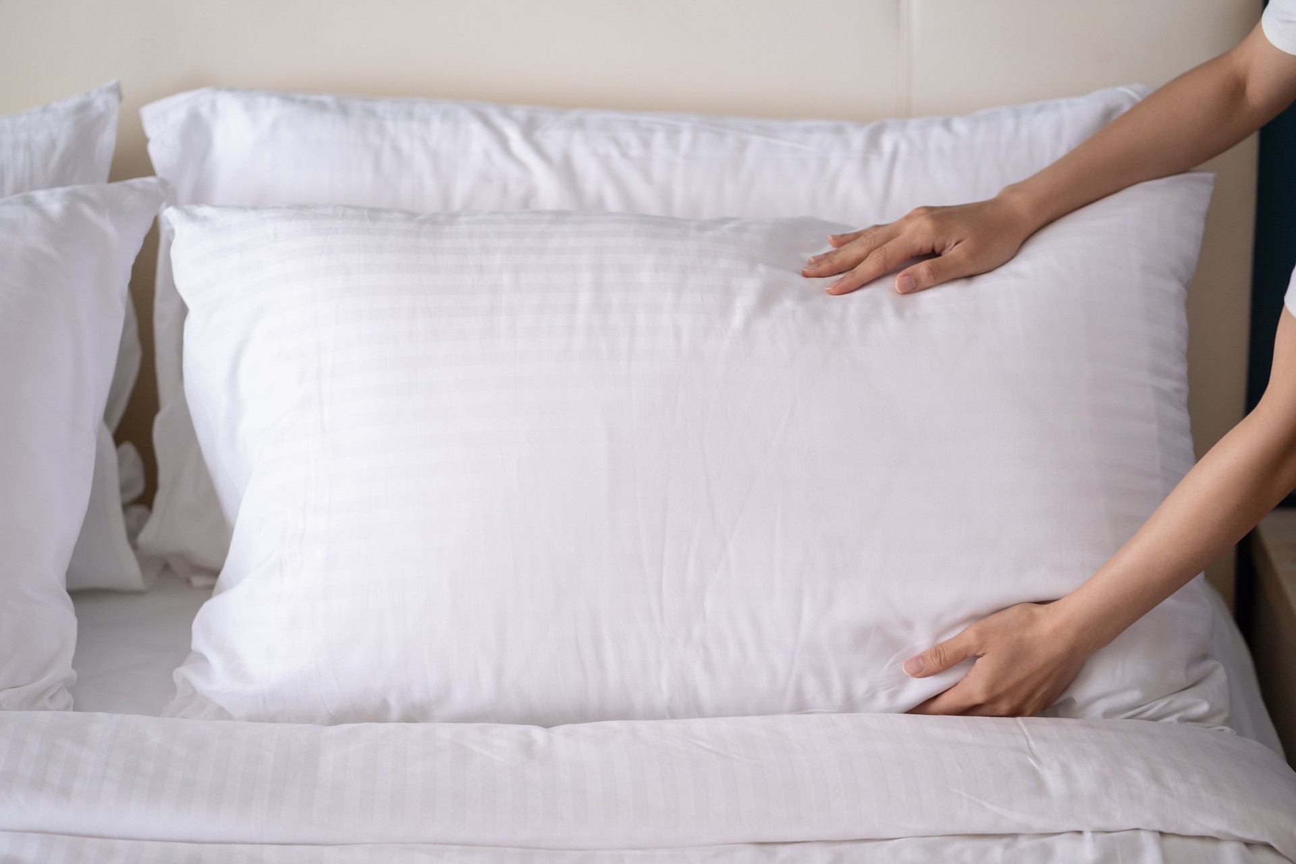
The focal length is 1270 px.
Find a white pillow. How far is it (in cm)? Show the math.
Position in the image: (673, 463)
Opposite edges: (214, 470), (1186, 447)
Apparent size = √((1186 - 214)² + (470 - 447)²) = 972 px
Real size ≈ 68.0 cm
Depth = focal length × real size / apparent size = 1270 × 68.0 / 972 = 88.8 cm
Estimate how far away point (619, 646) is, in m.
0.872
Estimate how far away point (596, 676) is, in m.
0.874
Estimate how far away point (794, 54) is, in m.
1.210
